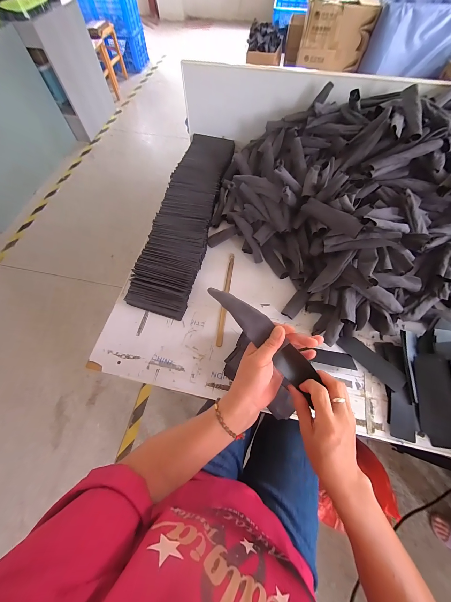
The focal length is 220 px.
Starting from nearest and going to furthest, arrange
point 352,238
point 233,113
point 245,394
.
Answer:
point 245,394 → point 352,238 → point 233,113

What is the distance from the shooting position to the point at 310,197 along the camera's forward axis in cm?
54.0

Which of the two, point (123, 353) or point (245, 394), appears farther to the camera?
point (123, 353)

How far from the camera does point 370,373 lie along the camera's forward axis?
19.95 inches

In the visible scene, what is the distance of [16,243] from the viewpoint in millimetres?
1772

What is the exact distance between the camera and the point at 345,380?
498 millimetres

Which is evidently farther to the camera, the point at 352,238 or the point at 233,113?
the point at 233,113

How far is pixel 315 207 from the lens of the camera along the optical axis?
1.717ft

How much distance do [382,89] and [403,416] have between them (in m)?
0.865

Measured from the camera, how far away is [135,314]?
57.0cm

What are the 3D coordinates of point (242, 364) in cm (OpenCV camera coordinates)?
(2.5, 9.3, 32.8)

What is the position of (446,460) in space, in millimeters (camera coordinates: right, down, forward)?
(489, 353, 495)

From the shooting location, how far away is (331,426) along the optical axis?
27.0 centimetres

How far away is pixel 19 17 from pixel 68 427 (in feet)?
9.166

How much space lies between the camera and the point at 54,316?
1565 mm

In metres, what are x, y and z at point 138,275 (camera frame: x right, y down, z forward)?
(-0.226, -0.066, 0.581)

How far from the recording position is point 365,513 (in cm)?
27.0

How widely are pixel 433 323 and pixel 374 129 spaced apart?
1.654 feet

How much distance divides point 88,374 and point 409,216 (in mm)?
1536

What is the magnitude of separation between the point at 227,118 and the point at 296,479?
109.4cm

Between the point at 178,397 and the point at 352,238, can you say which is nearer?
the point at 352,238

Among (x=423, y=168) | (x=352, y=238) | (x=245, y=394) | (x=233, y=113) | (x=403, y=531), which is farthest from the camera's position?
(x=403, y=531)

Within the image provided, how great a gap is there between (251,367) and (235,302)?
101mm
